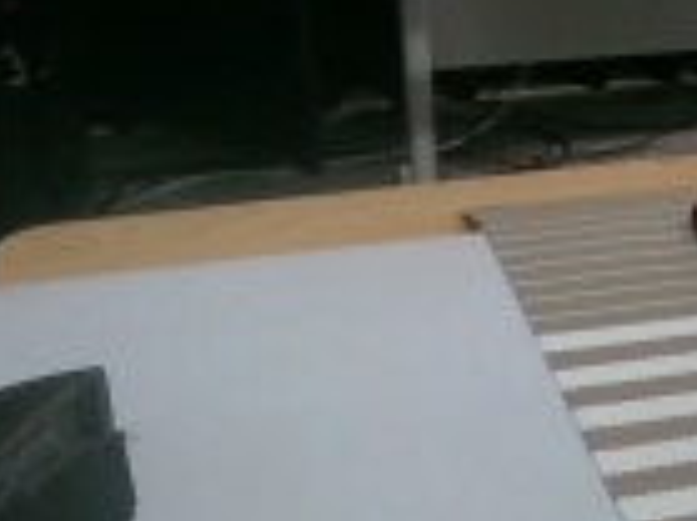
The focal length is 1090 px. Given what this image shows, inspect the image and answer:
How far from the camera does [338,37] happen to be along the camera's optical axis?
2.154m

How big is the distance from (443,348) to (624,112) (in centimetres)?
195.7

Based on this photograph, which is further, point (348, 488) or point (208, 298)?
point (208, 298)

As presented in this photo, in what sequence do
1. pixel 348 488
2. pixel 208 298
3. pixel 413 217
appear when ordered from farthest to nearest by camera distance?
pixel 413 217
pixel 208 298
pixel 348 488

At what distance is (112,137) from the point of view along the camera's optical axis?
2.159m

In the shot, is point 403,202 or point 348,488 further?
point 403,202

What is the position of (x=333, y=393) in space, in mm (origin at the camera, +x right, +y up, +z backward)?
(-4, -43, -357)

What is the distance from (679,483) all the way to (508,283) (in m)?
0.131

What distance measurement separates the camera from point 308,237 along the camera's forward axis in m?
0.493

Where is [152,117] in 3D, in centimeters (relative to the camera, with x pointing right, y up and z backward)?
(-32.8, 24.4, -204.0)

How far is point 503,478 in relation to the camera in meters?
0.310

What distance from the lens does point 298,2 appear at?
5.531 feet

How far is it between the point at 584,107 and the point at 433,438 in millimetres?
2016

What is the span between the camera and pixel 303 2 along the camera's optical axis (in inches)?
66.42

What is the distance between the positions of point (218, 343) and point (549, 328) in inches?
4.54

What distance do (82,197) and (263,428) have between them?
67.19 inches

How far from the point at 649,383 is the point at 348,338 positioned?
4.19 inches

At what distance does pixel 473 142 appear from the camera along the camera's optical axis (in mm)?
2124

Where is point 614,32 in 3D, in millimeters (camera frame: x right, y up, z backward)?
(444, 379, -1803)

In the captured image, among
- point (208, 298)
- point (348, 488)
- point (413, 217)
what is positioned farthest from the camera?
point (413, 217)

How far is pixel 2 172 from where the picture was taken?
1529mm

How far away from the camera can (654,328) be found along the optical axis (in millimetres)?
373

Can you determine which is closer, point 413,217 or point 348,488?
point 348,488
